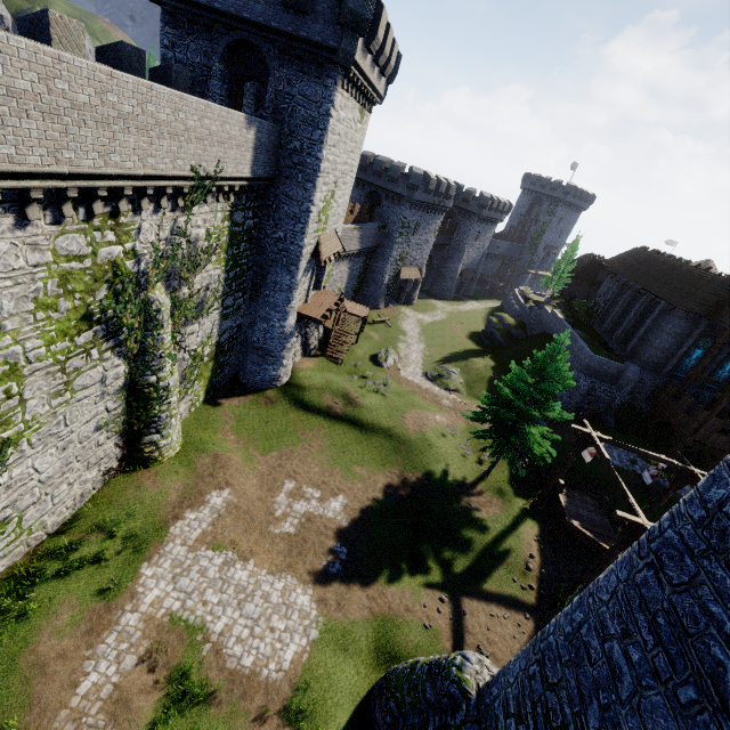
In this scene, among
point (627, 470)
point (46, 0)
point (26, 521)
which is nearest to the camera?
point (26, 521)

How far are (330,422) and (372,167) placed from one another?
3378cm

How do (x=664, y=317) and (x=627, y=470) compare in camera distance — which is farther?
(x=664, y=317)

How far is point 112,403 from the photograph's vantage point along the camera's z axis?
15195 mm

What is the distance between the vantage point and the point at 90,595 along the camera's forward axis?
42.6 feet

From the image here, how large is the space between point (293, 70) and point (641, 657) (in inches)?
979

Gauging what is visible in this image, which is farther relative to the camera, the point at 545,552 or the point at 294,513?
the point at 545,552

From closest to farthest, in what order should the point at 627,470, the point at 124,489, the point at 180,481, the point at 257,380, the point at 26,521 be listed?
the point at 26,521 → the point at 124,489 → the point at 180,481 → the point at 257,380 → the point at 627,470

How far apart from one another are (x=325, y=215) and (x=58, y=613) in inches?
931

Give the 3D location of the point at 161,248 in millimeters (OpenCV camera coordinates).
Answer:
(-8236, -4730, 14766)

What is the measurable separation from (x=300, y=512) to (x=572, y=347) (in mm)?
31223

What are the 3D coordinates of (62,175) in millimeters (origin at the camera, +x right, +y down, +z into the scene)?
(-7843, -4919, 9453)

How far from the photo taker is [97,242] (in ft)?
38.6

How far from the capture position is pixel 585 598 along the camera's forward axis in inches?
285

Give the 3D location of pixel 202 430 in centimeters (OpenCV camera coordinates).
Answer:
(-976, 394, 2191)

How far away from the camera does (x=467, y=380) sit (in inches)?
1528

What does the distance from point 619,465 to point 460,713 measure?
83.1ft

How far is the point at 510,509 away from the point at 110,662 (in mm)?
20520

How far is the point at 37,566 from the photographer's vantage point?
519 inches

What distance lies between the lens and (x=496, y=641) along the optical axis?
52.4 feet

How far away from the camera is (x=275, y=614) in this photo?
565 inches

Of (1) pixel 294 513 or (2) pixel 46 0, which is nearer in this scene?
(1) pixel 294 513

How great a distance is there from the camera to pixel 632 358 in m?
34.2
